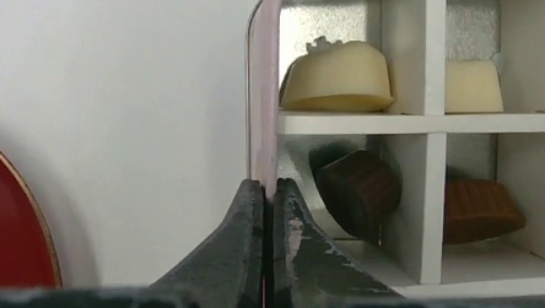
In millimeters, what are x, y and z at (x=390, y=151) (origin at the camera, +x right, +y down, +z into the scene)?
(36, -1, 163)

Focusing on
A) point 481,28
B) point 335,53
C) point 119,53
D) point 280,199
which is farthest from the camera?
point 119,53

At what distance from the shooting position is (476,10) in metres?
0.176

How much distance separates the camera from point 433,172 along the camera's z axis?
0.473ft

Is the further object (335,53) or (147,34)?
(147,34)

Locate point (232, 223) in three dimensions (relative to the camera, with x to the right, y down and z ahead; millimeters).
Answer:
(-8, 14, 110)

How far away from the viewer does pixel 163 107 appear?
31.5 cm

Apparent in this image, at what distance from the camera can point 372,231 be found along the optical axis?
0.156 meters

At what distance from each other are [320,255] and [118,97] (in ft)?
0.829

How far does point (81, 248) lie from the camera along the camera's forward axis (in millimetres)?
284

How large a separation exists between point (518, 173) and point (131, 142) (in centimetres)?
21.1

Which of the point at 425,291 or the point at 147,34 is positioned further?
the point at 147,34

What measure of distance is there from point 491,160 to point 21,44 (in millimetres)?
290

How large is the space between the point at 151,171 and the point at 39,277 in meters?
0.078

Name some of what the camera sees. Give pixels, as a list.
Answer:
- pale pinkish box (254, 75)

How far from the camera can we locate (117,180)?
0.298 meters

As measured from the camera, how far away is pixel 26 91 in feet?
1.056

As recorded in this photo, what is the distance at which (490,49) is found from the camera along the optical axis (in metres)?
0.177
